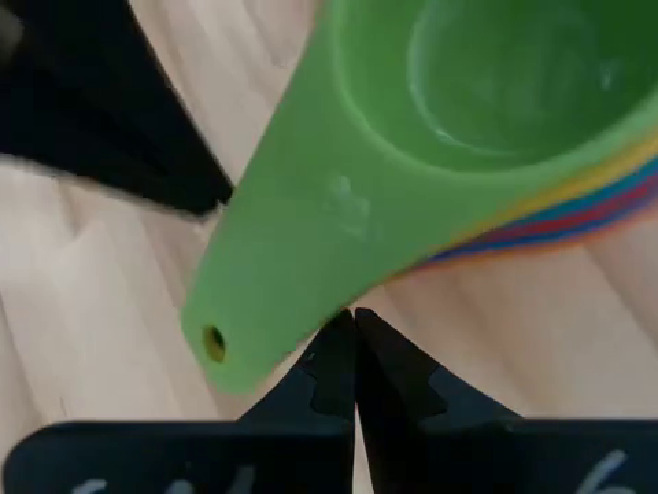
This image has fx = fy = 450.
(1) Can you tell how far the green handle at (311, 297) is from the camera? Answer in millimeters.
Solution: Roughly 91 millimeters.
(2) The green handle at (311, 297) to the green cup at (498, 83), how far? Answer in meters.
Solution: Roughly 0.057 meters.
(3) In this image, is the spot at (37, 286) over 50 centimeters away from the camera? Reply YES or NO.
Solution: NO.
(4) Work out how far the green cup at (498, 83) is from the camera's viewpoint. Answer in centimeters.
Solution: Roughly 9.1 centimeters.
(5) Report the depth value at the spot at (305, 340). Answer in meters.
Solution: Roughly 0.095 meters.
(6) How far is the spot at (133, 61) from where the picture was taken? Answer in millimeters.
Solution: Roughly 73 millimeters.
